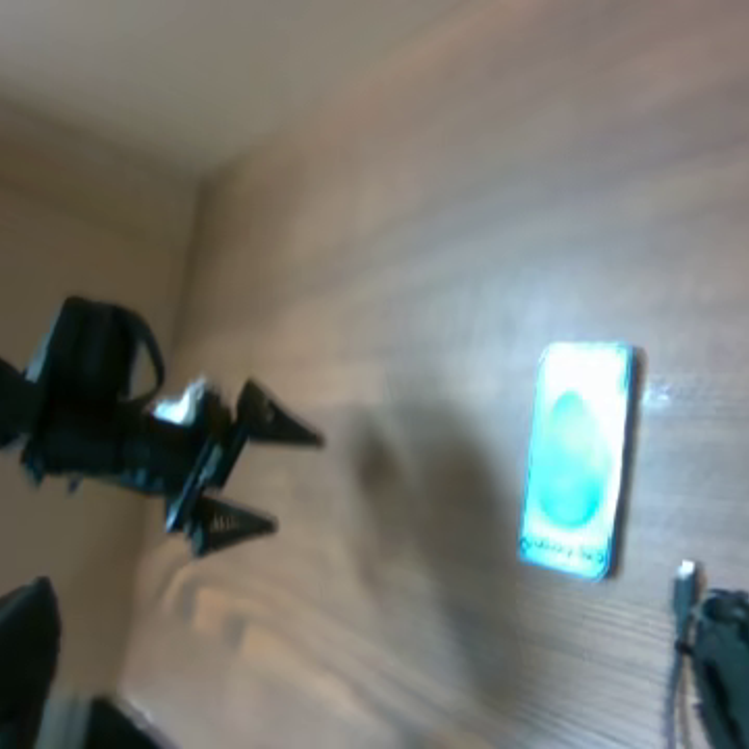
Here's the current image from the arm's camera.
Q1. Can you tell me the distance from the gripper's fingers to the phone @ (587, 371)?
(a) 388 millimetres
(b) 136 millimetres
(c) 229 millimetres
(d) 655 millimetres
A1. a

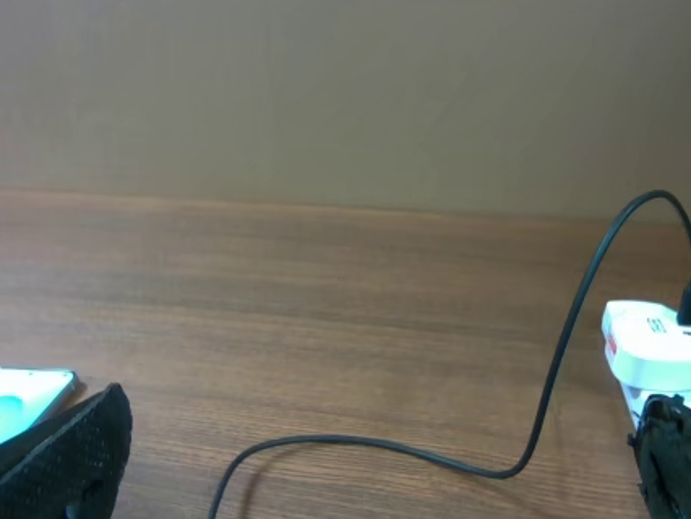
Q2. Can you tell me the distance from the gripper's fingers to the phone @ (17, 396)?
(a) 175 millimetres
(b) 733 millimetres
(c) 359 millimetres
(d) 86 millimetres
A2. c

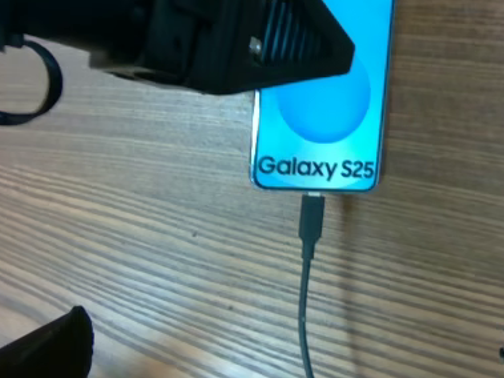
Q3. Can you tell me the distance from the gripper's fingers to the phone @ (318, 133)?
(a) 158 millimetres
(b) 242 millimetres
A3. a

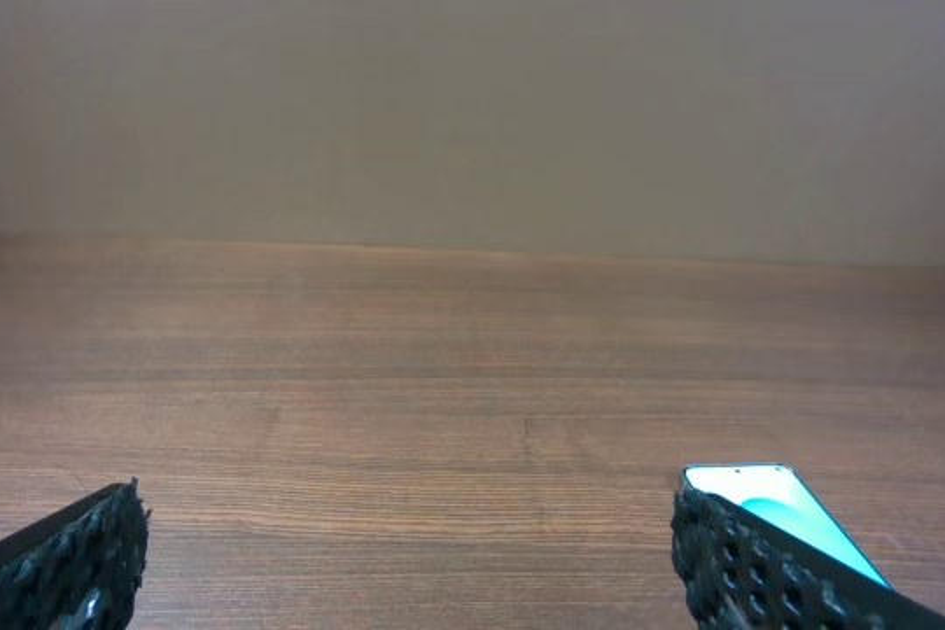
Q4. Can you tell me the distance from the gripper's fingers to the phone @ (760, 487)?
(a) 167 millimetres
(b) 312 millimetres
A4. b

